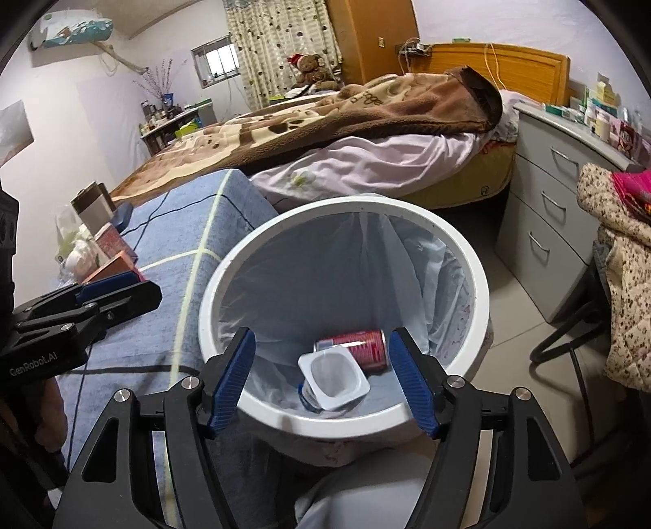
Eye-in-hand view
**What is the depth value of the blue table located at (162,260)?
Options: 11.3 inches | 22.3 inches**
11.3 inches

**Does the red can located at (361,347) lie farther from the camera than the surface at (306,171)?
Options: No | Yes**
No

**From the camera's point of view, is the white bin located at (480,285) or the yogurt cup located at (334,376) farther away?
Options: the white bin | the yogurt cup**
the yogurt cup

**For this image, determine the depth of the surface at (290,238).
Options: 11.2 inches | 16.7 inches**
11.2 inches

